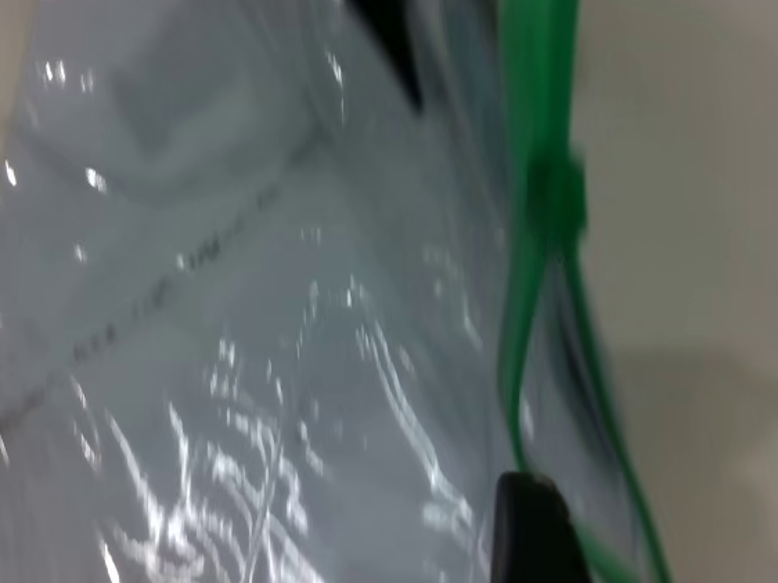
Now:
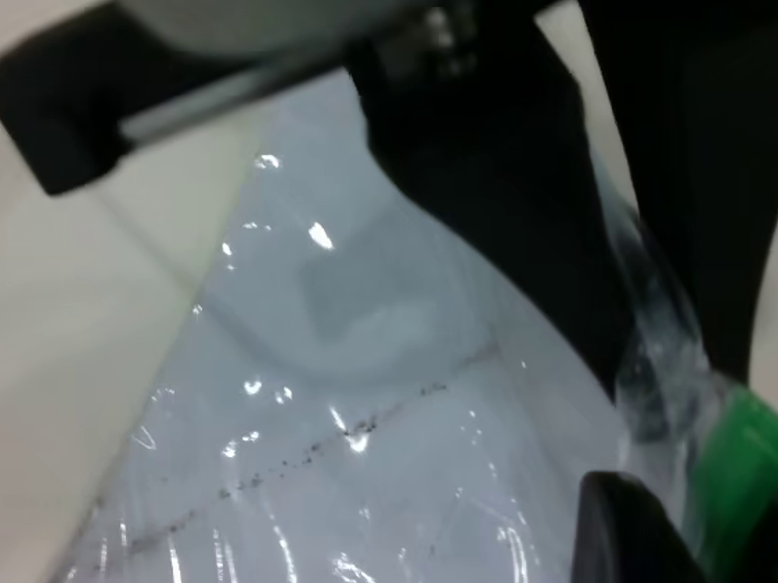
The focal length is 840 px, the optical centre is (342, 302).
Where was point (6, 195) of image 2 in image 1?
out of view
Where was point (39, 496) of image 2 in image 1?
out of view
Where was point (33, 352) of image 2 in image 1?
out of view
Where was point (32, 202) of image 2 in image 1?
out of view
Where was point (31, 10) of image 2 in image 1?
out of view
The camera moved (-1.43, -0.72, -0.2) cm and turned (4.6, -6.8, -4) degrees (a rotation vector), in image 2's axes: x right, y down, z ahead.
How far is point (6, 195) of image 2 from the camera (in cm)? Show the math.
In image 1: out of view, so can't triangulate
Depth by eye ~ 32.0 cm
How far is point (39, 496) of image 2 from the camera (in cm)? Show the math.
In image 1: out of view, so can't triangulate
Depth by eye ~ 28.7 cm
